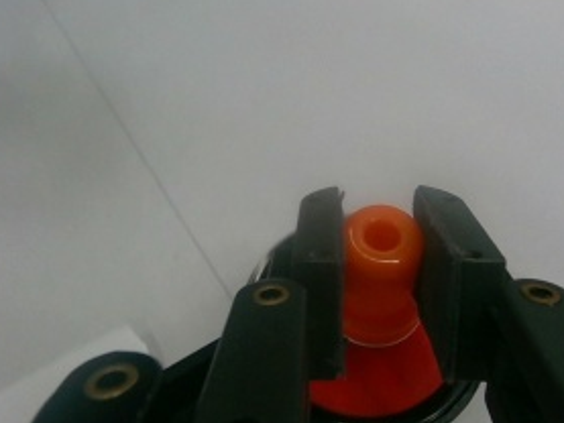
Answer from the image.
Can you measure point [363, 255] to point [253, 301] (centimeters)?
2.9

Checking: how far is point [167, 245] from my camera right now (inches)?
6.2

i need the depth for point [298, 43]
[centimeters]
23.1

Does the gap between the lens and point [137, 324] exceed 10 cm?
Yes.

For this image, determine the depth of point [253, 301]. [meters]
0.069

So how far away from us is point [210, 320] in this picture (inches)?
5.4

